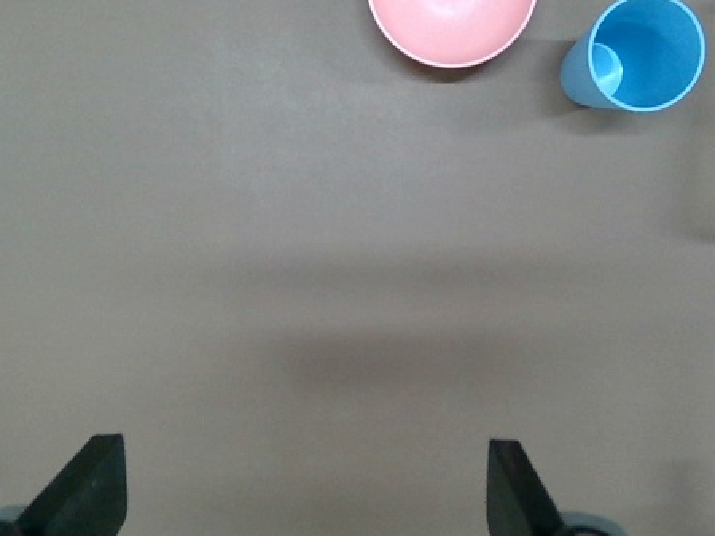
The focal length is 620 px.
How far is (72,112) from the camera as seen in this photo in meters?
0.538

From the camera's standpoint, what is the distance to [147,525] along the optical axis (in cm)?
60.2

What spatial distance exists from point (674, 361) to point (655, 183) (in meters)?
0.166

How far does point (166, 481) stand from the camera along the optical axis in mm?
594

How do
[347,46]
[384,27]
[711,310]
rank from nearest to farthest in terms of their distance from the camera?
[384,27] < [347,46] < [711,310]

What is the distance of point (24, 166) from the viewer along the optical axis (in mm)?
546

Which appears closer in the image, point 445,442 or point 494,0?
point 494,0

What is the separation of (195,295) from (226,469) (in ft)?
0.558

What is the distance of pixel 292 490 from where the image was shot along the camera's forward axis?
595 millimetres

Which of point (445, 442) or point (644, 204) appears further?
point (445, 442)

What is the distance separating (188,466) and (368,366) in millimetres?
196

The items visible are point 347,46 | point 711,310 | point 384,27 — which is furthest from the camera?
point 711,310

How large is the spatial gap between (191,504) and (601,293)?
0.431 m

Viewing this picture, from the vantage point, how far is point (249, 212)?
1.811ft

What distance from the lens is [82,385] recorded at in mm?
579

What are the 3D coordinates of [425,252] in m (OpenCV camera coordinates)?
(0.062, -0.015, 0.558)

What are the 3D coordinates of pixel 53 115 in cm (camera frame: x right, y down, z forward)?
(-27.2, -13.7, 53.9)

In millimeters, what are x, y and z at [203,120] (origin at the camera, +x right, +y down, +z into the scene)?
(-137, -132, 539)

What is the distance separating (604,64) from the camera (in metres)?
0.525

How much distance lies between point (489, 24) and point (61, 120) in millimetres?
383

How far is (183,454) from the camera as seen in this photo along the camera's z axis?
59.0 cm

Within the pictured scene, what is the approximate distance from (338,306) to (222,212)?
13.5cm
